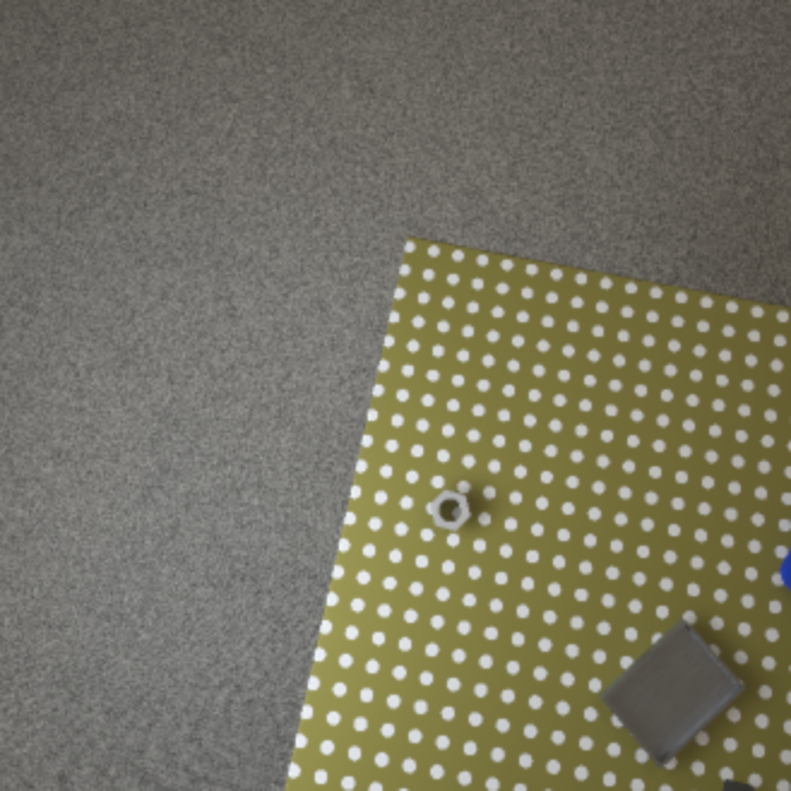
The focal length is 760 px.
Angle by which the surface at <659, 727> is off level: 0°
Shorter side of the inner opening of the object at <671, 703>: 0.066m
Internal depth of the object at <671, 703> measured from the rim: 0.010m
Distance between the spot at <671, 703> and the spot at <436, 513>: 0.256m
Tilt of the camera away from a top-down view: 10°
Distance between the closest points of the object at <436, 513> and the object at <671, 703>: 0.184m
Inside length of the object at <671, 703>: 0.092m
